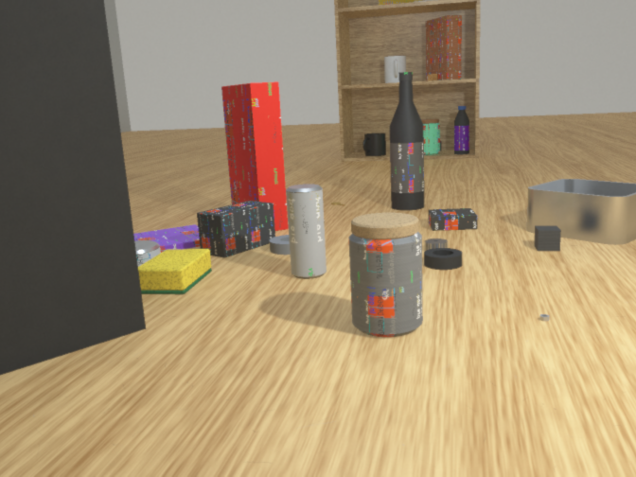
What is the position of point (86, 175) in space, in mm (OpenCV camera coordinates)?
(-249, -68, 645)

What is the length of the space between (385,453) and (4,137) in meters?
0.46

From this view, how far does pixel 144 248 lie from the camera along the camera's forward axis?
0.97m

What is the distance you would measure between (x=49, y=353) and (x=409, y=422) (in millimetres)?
398

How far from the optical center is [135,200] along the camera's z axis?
1.68 meters

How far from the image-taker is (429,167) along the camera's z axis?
2035 mm

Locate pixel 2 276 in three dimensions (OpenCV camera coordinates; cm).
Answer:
(-31.6, 3.8, 60.3)

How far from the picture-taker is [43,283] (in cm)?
63.0

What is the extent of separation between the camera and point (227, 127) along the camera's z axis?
1304 millimetres

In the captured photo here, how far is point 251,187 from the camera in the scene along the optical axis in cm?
120.9

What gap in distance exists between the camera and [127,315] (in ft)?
2.29

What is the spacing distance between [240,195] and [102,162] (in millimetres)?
635

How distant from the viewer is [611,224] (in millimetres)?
964

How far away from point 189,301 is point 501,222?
0.66 m

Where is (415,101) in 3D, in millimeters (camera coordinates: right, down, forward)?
(406, -566, 2458)

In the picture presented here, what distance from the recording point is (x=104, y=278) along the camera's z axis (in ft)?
2.21

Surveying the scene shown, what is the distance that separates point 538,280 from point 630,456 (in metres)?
0.41

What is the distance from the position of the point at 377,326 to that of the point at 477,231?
20.83 inches
